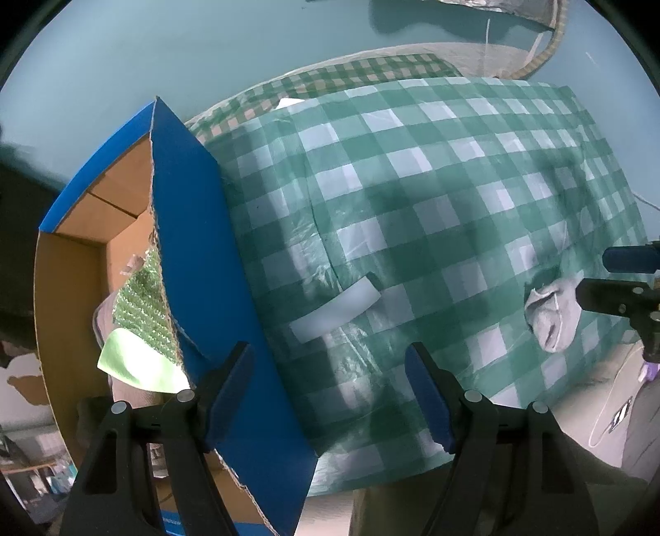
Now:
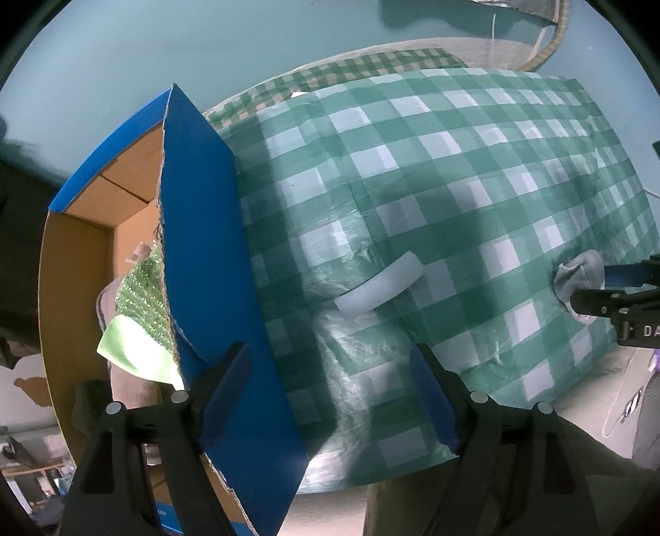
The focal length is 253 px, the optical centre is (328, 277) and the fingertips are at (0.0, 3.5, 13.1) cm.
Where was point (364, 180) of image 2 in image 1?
[327, 202]
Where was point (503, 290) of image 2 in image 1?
[468, 314]
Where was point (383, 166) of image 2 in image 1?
[347, 186]
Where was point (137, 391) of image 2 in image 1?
[139, 400]
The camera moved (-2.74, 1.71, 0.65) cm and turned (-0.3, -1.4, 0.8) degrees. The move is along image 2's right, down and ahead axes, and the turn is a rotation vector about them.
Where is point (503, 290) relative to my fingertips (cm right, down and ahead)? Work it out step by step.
Match in image 1: (468, 314)
Lens distortion: too large to triangulate
Estimated depth: about 17.1 cm
Right of the camera: about 14.4 cm
Down from the camera: about 1.0 cm
From the fingertips = (right, down, depth) - fingertips = (14.4, 1.0, 17.1) - (0.0, 3.5, 13.1) = (14.4, -2.5, 4.0) cm
Between the fingers? no
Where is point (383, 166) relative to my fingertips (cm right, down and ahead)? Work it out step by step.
Match in image 1: (347, 186)
Lens distortion: too large to triangulate
Estimated depth: about 20.2 cm
Right of the camera: about 4.8 cm
Down from the camera: about -9.7 cm
From the fingertips = (right, down, depth) - fingertips = (4.8, -9.7, 20.2) - (0.0, 3.5, 13.1) = (4.8, -13.2, 7.1) cm
Between the fingers? no
